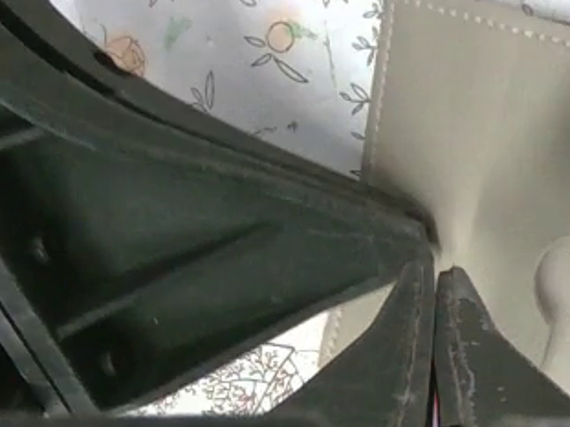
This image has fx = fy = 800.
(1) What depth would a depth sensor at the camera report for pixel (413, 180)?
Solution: About 191 mm.
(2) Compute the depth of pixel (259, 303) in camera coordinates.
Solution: About 183 mm.
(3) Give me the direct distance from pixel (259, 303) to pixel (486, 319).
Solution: About 80 mm.
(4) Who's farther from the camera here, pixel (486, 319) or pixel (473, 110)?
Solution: Pixel (473, 110).
